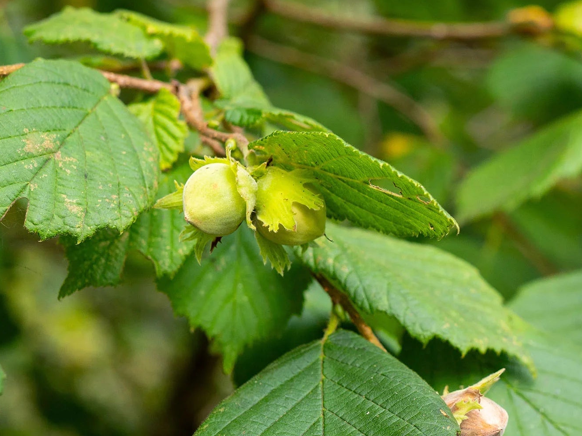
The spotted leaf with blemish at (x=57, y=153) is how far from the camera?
About 0.281 m.
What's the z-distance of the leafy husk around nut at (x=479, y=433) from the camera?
About 0.278 m.
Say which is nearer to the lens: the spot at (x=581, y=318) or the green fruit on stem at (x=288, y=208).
The green fruit on stem at (x=288, y=208).
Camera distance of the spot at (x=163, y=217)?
About 0.304 m.
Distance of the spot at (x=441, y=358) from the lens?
About 0.322 m.
